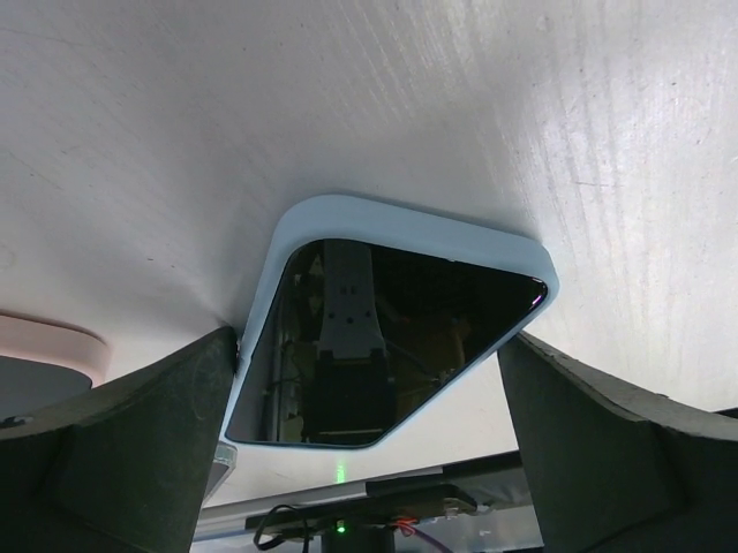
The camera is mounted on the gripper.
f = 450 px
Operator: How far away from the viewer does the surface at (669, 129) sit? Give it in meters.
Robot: about 0.090 m
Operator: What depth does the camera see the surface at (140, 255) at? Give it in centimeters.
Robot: about 11.0 cm
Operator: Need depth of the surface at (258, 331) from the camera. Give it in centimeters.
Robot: about 12.5 cm
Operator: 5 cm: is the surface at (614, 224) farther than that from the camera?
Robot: yes
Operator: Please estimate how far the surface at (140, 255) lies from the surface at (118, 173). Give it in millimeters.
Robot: about 26 mm
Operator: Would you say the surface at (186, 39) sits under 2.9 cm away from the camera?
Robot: no
